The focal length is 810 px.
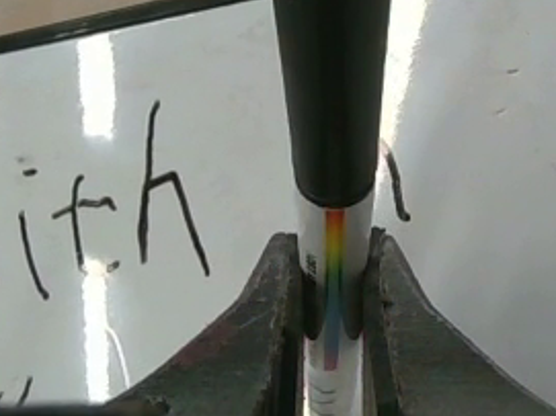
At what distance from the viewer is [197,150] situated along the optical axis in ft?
0.766

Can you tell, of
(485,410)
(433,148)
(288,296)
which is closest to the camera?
(485,410)

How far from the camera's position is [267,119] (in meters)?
0.225

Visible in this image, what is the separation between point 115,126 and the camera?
0.244 m

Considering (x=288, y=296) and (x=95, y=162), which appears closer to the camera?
(x=288, y=296)

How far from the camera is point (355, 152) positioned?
3.91 inches

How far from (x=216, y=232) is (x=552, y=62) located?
10.3 cm

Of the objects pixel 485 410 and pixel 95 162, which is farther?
pixel 95 162

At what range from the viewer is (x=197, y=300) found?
23.2 cm

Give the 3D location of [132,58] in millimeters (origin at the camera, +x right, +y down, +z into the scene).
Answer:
(-43, -45, 243)

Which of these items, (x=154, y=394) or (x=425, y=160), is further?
(x=425, y=160)

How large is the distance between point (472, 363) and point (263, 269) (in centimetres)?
4.6

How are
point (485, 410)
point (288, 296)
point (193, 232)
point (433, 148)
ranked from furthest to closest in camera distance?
point (193, 232) > point (433, 148) > point (288, 296) > point (485, 410)

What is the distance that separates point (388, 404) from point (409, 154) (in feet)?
0.442

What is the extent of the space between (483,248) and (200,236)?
3.15 inches

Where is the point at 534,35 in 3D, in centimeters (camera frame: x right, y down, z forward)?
(6.5, -4.3, 19.5)

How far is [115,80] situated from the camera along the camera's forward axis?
0.804ft

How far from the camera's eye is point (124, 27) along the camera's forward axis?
24.4cm

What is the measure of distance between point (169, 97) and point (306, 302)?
0.124 meters

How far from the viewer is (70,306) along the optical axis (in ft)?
0.816

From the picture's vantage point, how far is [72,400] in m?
0.247

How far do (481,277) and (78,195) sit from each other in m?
0.122

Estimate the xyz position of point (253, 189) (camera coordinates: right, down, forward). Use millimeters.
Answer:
(-6, -5, 226)
